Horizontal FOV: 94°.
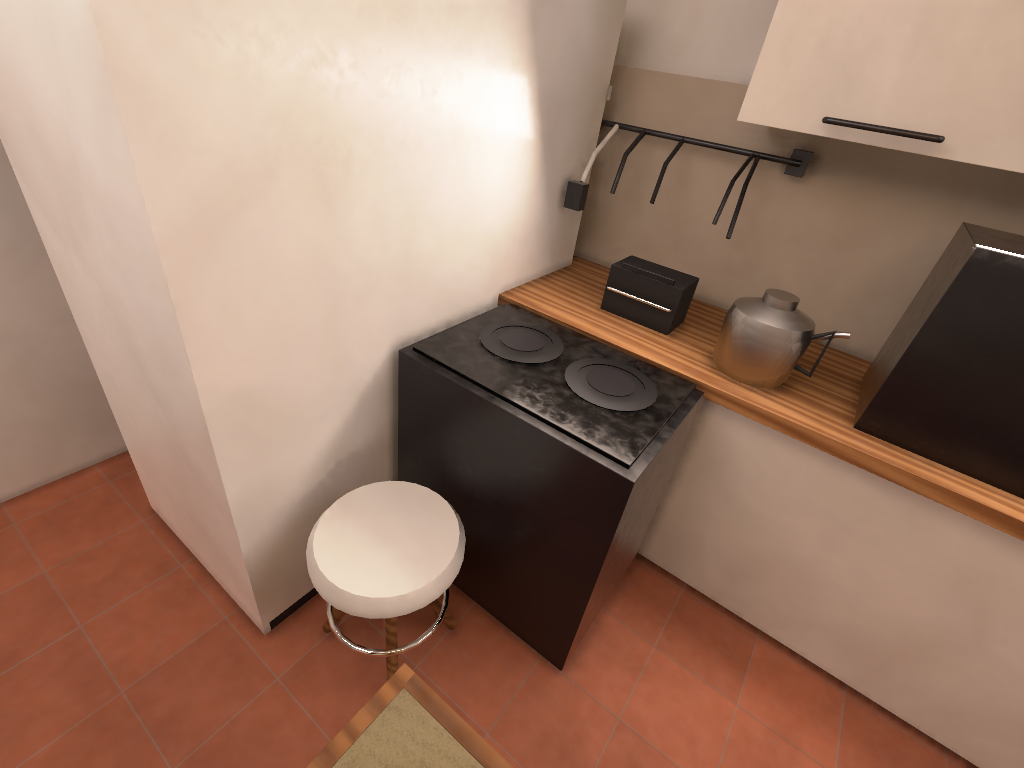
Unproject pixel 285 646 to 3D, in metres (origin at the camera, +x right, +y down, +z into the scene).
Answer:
(-0.741, 0.859, 1.573)

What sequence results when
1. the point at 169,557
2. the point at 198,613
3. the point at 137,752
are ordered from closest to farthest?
1. the point at 137,752
2. the point at 198,613
3. the point at 169,557

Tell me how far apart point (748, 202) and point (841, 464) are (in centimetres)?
102.3

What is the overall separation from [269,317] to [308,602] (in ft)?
3.65

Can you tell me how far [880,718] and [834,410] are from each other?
3.635 feet

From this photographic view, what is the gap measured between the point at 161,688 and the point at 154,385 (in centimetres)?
93.4

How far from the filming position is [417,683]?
0.85m

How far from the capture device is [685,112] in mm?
1850

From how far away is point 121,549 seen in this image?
5.817ft

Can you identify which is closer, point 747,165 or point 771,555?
point 771,555

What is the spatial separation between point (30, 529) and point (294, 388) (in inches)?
56.58

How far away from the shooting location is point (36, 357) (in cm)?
176.1

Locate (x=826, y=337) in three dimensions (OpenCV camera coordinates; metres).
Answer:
(0.937, -0.139, 1.432)

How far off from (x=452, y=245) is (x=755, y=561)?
1528 mm

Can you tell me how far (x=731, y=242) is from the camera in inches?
75.95

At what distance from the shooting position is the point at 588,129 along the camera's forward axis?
73.69 inches

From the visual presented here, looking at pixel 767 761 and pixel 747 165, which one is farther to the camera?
pixel 747 165

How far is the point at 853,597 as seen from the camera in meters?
1.56

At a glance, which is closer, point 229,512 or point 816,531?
point 229,512

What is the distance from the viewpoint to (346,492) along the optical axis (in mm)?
1619

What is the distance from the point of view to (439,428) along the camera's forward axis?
4.936ft

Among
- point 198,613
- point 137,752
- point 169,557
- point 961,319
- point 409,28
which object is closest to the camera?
point 409,28

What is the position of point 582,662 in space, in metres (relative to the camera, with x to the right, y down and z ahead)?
(0.244, 0.962, 1.661)
